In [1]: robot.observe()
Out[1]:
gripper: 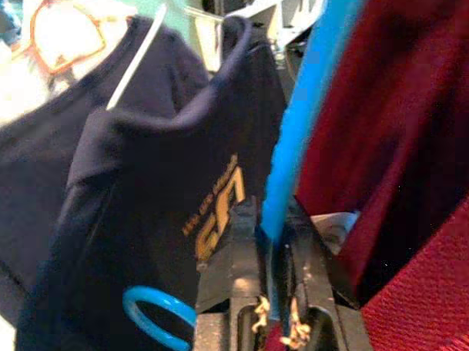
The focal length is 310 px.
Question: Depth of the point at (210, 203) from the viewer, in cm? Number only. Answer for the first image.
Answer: 30.2

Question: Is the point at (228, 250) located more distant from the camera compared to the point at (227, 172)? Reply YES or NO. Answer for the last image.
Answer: NO

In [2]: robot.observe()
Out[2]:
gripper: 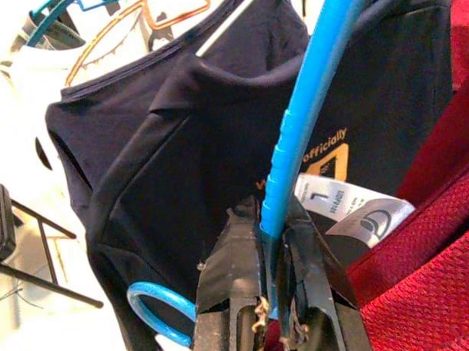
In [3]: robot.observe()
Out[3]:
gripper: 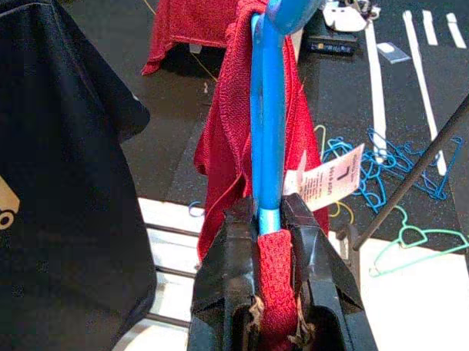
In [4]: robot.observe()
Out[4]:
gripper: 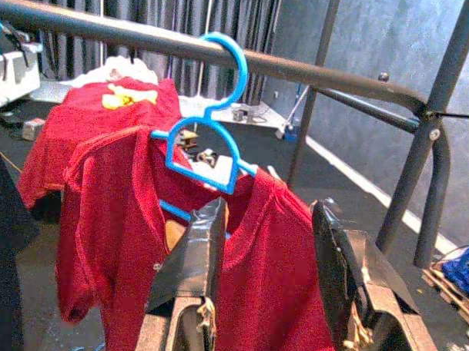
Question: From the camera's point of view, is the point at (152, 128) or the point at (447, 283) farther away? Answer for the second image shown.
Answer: point at (152, 128)

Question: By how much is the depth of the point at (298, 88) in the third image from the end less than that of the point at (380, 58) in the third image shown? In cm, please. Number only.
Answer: 124.2

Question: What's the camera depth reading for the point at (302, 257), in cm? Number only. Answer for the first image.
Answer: 7.0

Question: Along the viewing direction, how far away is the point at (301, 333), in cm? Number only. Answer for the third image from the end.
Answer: 6.5

